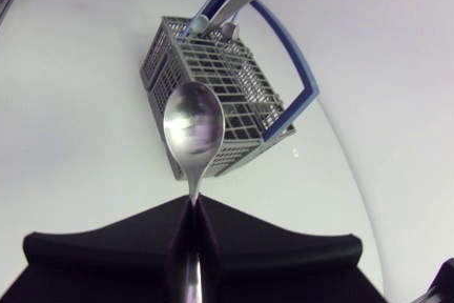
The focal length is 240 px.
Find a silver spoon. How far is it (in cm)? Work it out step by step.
Pixel: (200, 150)
Opposite edges: (168, 146), (223, 138)
Size in the image = sqrt((223 - 168)^2 + (146 - 138)^2) = 56 px
True size ≈ 2.6 cm
Distance = focal length * true size / size in the image = 240 * 2.6 / 56 = 11.1 cm
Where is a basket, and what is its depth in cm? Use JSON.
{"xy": [209, 60], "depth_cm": 30.8}
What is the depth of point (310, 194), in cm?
46.0
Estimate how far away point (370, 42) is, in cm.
54.0
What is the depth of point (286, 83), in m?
0.654
